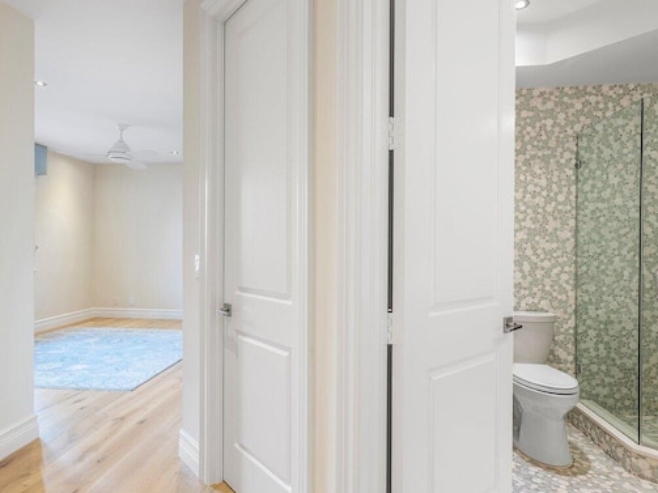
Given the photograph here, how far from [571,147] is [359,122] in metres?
2.67

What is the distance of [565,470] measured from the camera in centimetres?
239

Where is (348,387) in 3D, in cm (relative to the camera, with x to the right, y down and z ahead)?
(6, 42, 128)

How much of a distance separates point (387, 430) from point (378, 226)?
2.09 feet

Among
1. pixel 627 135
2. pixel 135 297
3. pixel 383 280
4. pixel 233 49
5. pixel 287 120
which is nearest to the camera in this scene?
pixel 383 280

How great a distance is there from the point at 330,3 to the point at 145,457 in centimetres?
240

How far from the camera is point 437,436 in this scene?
4.66 feet

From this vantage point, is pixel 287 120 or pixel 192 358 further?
pixel 192 358

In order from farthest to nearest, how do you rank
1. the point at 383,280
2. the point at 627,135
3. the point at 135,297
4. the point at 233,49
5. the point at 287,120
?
1. the point at 135,297
2. the point at 627,135
3. the point at 233,49
4. the point at 287,120
5. the point at 383,280

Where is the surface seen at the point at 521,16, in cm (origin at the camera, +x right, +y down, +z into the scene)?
(122, -147, 278)

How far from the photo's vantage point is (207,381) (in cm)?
204

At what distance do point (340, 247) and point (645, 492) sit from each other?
2.17 m

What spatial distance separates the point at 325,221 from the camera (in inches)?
55.4

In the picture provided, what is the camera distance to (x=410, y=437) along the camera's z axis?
1.32m

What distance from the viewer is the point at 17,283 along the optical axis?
2425mm

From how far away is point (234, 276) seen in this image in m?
1.97

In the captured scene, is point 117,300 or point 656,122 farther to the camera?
point 117,300

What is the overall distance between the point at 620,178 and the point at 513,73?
1.72 m

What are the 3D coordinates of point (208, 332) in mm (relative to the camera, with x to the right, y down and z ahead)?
(-587, 419, 2045)

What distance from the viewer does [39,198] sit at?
567cm

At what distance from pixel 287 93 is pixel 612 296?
2.69m

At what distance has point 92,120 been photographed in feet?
15.3

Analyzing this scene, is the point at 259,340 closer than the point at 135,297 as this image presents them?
Yes
